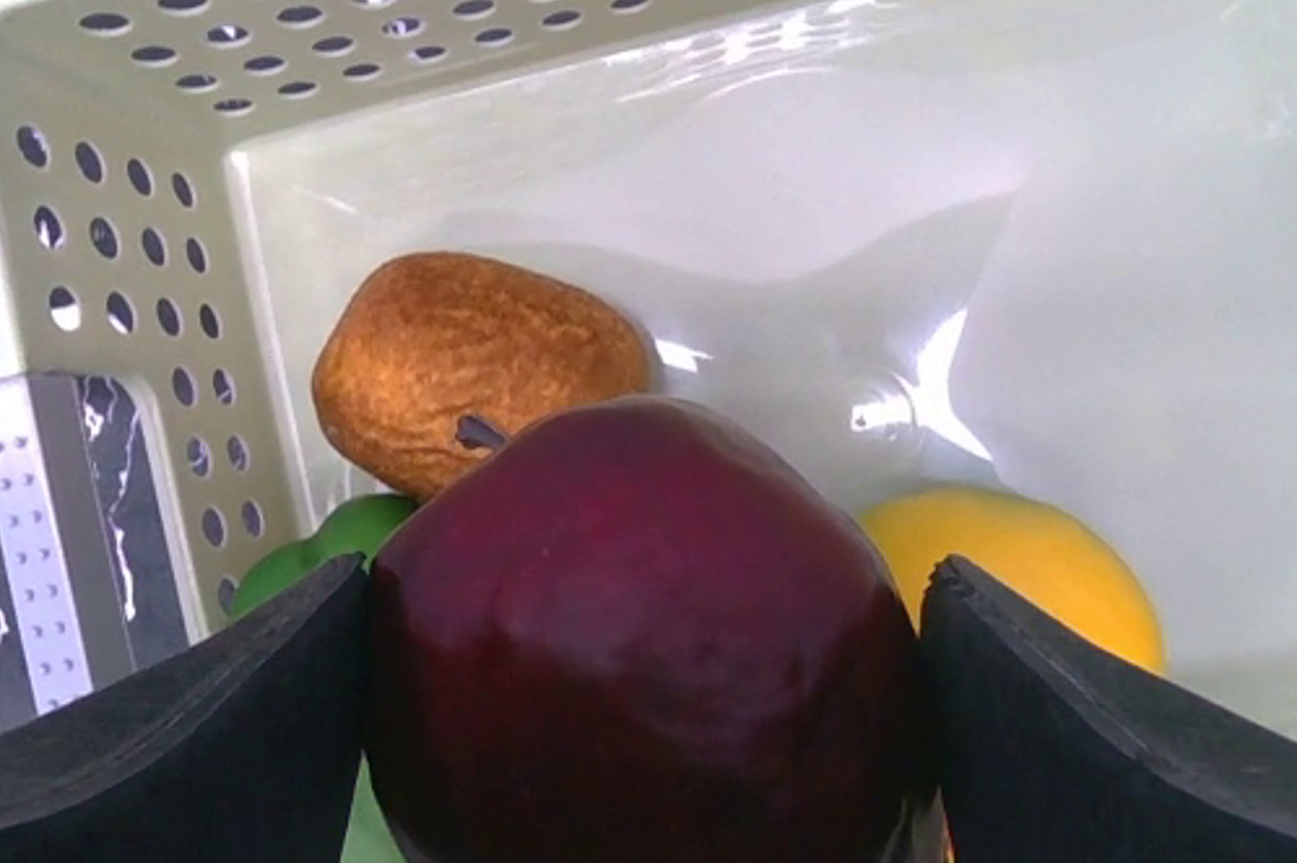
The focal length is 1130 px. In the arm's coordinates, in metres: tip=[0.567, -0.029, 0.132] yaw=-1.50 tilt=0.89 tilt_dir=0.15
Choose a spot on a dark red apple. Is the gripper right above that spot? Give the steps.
Dark red apple: at (651, 721)
Spot straight below the gripper: (650, 576)
Gap right in the image ≈ 0.003 m
Gap up in the image ≈ -0.009 m
Image right, in the arm's axes = (cos(yaw), sin(yaw)) = (cos(-1.50), sin(-1.50)) = (0.071, -0.997)
Image up, in the arm's axes = (-sin(yaw), cos(yaw)) = (0.997, 0.071)
Move = gap right × image right + gap up × image up = 0.003 × (0.071, -0.997) + (-0.009) × (0.997, 0.071) = (-0.009, -0.004) m
Target = tip + move = (0.567, -0.029) + (-0.009, -0.004) = (0.558, -0.033) m
Length of the move = √((-0.009)² + (-0.004)²) = 0.010 m
Lined up (within 0.02 m)? 0.010 < 0.02, so yes
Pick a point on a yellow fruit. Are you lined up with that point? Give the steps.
Yellow fruit: at (988, 526)
Spot straight below the gripper: (650, 576)
Gap right in the image ≈ 0.056 m
Gap up in the image ≈ 0.002 m
Image right, in the arm's axes = (cos(yaw), sin(yaw)) = (cos(-1.50), sin(-1.50)) = (0.071, -0.997)
Image up, in the arm's axes = (-sin(yaw), cos(yaw)) = (0.997, 0.071)
Move = gap right × image right + gap up × image up = 0.056 × (0.071, -0.997) + 0.002 × (0.997, 0.071) = (0.006, -0.056) m
Target = tip + move = (0.567, -0.029) + (0.006, -0.056) = (0.573, -0.085) m
Length of the move = √(0.006² + (-0.056)²) = 0.056 m
Lined up (within 0.02 m)? 0.056 ≥ 0.02, so no
